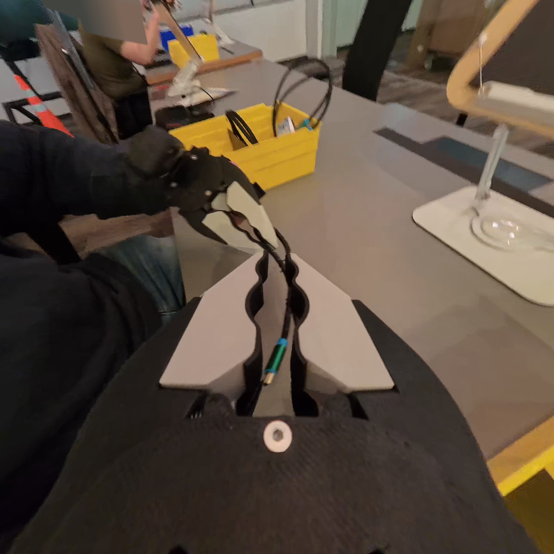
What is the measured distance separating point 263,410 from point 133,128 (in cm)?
238.3

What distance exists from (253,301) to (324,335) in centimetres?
3.4

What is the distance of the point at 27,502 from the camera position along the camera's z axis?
0.198 m

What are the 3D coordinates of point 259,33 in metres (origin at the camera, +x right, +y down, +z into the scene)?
(-0.290, -4.113, 3.932)

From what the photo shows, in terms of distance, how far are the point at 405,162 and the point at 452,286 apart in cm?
35.2

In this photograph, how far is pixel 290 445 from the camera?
49mm

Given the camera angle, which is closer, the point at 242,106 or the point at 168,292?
the point at 168,292

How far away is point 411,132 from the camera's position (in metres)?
0.619

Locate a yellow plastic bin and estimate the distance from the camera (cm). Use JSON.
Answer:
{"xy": [269, 155], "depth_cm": 46.6}

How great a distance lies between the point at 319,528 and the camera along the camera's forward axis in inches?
1.51

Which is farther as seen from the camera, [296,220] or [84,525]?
[296,220]

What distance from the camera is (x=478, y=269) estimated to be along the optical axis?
33.3 cm

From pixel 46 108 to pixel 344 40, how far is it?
189.27 inches

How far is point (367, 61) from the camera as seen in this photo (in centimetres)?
104.4

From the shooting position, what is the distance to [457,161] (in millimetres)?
507

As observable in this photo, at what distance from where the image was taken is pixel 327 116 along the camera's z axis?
761 mm

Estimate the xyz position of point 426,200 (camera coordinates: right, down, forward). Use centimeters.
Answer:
(28.2, -14.5, 44.0)
